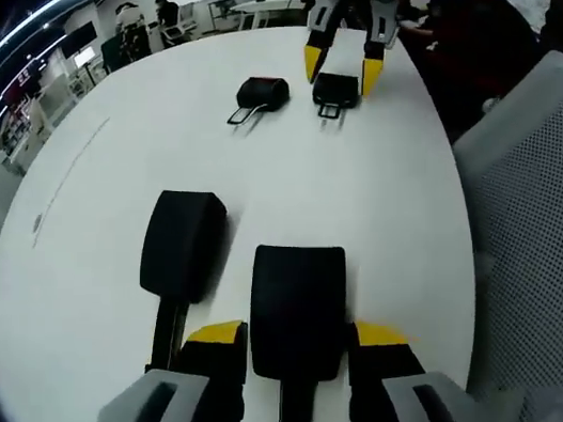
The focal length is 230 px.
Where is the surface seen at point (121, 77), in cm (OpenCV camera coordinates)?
(-54.7, -44.7, 51.6)

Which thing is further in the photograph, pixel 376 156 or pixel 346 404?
pixel 376 156

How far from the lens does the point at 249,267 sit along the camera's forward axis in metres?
0.154

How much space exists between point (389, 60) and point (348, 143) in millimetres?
259

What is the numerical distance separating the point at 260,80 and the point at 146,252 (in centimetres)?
21.2

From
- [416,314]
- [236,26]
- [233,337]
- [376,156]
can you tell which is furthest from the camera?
[236,26]

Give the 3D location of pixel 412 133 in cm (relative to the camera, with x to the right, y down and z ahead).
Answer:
(13.8, -8.4, 20.0)

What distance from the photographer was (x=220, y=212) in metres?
0.161

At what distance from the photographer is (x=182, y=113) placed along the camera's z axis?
273 millimetres

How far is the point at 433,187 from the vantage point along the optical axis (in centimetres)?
16.5

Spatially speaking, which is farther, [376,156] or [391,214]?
[376,156]

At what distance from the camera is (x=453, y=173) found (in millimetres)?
169

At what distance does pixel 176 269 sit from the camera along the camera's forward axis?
0.133 metres

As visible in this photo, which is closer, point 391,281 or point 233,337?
point 233,337

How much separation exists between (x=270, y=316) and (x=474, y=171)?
22.3 centimetres

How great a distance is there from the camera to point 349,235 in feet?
0.510

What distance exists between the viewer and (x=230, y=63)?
1.135ft

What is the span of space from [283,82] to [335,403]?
0.304 m

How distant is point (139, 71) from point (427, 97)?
73.3 centimetres

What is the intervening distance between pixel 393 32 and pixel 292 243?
0.789ft

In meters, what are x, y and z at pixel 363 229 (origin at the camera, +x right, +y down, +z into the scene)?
(0.060, 0.013, 0.156)

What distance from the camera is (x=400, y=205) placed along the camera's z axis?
16.1 cm

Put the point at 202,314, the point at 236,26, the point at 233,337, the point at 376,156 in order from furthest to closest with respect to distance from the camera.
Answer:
the point at 236,26, the point at 376,156, the point at 202,314, the point at 233,337
